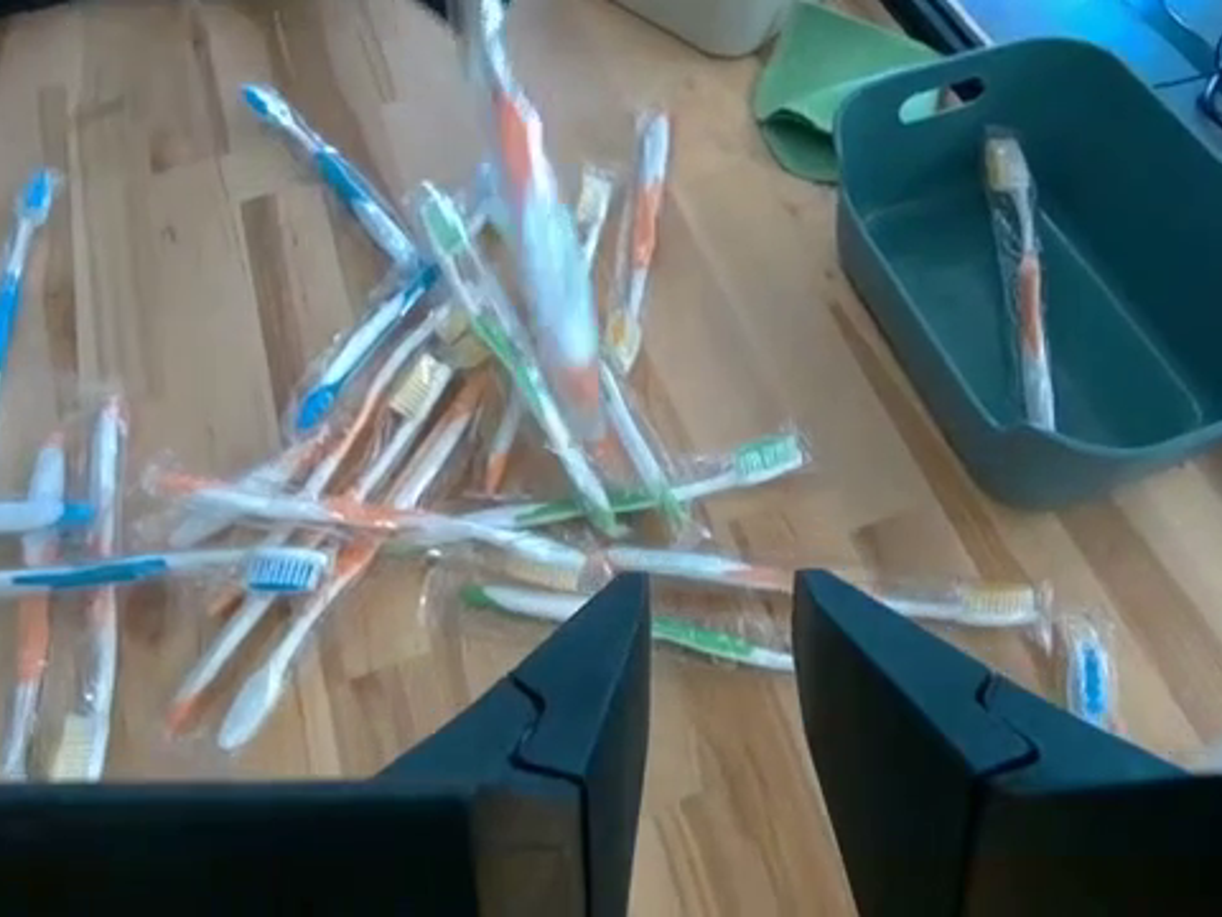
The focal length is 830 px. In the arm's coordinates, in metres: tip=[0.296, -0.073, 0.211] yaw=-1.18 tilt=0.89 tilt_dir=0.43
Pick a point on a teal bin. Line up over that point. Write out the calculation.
Teal bin: at (1202, 317)
Spot straight below the gripper: (717, 813)
Gap right in the picture ≈ 0.222 m
Gap up in the picture ≈ 0.197 m
Picture right, in the arm's axes = (cos(yaw), sin(yaw)) = (cos(-1.18), sin(-1.18)) = (0.381, -0.925)
Picture up, in the arm's axes = (-sin(yaw), cos(yaw)) = (0.925, 0.381)
Move = gap right · picture right + gap up · picture up = 0.222 · (0.381, -0.925) + 0.197 · (0.925, 0.381) = (0.267, -0.130) m
Goal = tip + move = (0.296, -0.073) + (0.267, -0.130) = (0.563, -0.203) m
Length of the move = √(0.267² + (-0.130)²) = 0.297 m
Already lined up (within 0.02 m)? 0.297 ≥ 0.02, so no
